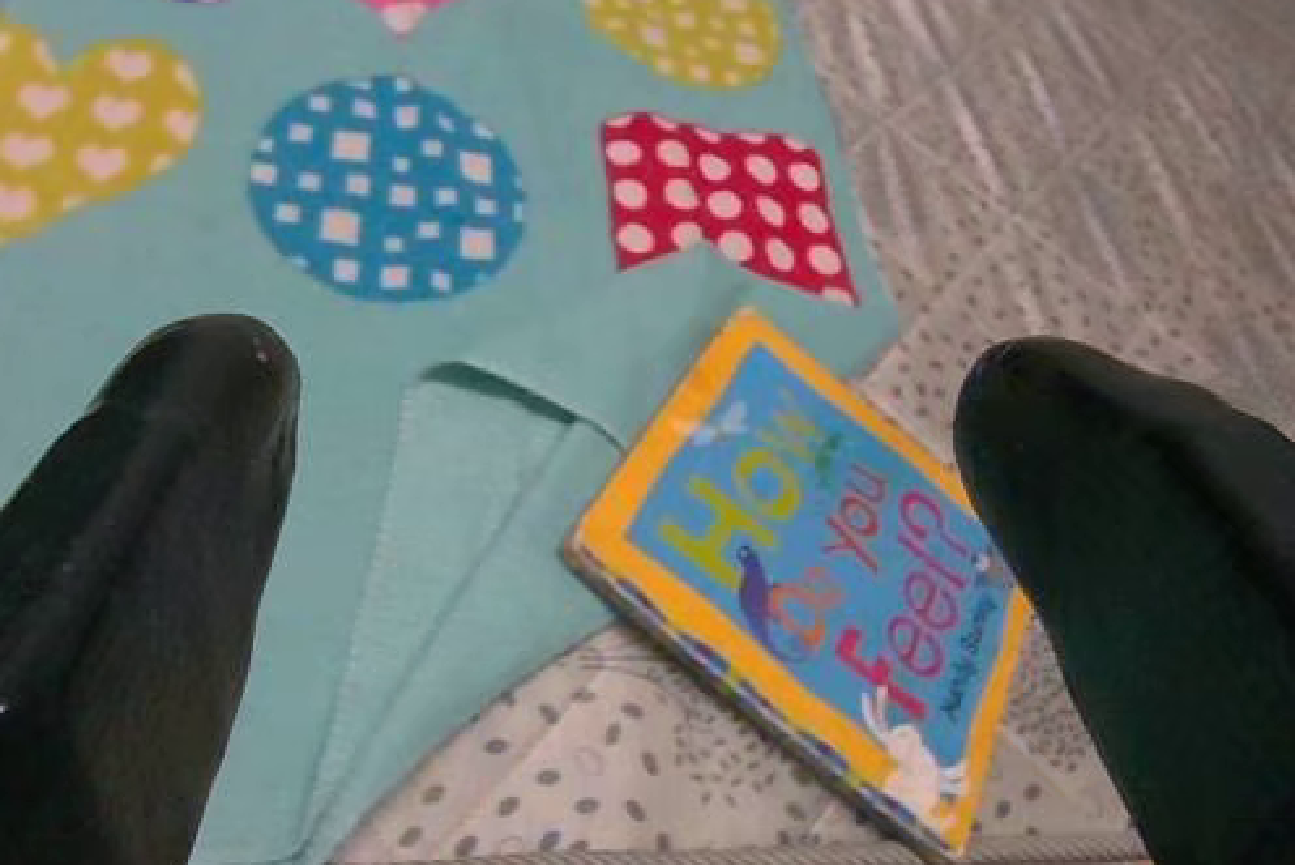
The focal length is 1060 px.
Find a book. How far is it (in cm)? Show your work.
Location: (776, 531)
Endpoints: (648, 426), (1000, 718)
Size in pixels = sqrt((1000 - 648)**2 + (718 - 426)**2) = 457 px
Real size ~ 18.0 cm
Depth = focal length * real size / size in pixels = 1060 * 18.0 / 457 = 41.8 cm
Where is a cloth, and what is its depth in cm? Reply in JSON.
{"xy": [165, 105], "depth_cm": 46.7}
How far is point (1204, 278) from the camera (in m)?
0.651
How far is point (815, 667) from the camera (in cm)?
40.0
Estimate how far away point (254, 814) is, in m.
0.314
